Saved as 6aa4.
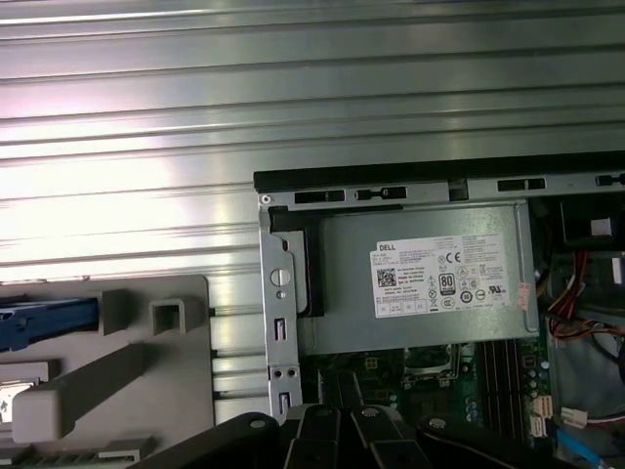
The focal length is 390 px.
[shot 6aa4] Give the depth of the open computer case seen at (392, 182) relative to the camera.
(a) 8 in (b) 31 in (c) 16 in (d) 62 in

(a) 8 in

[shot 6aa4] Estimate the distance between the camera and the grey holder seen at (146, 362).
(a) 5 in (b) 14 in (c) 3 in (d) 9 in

(b) 14 in

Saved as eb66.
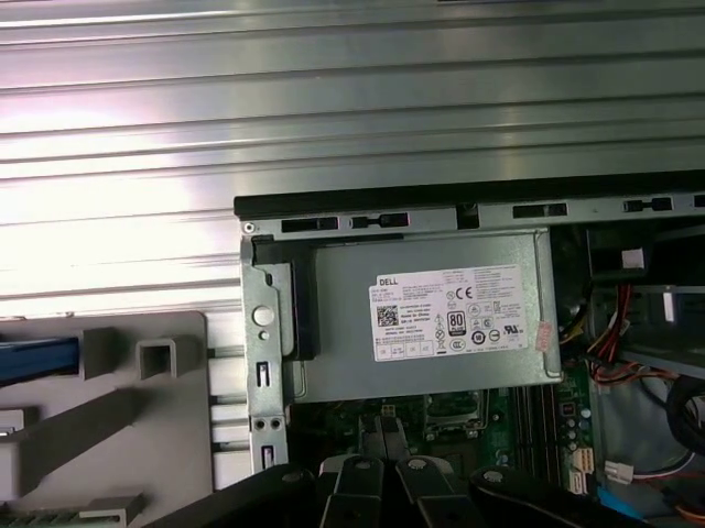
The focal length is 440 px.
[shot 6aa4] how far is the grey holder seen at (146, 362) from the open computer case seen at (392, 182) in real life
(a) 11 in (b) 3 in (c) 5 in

(a) 11 in

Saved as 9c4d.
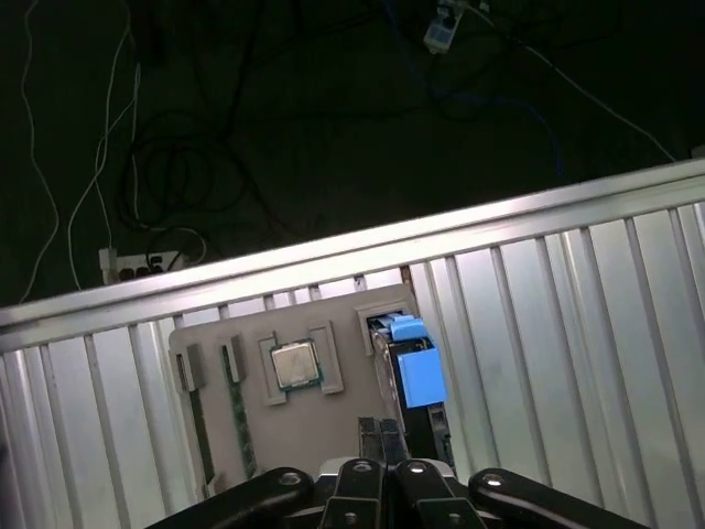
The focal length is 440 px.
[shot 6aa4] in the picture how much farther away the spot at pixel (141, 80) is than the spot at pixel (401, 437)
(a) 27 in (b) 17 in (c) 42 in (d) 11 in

(d) 11 in

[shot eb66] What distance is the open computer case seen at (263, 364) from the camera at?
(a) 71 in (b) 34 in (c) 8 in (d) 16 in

(c) 8 in

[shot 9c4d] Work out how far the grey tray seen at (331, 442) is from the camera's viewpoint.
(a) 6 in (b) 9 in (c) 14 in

(c) 14 in

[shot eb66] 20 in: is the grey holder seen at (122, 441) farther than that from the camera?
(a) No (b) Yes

(a) No

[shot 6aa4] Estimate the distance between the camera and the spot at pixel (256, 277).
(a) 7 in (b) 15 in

(b) 15 in

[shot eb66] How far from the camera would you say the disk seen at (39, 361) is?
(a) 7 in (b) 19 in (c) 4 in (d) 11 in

(d) 11 in

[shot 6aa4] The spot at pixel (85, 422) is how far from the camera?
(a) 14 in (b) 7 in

(a) 14 in

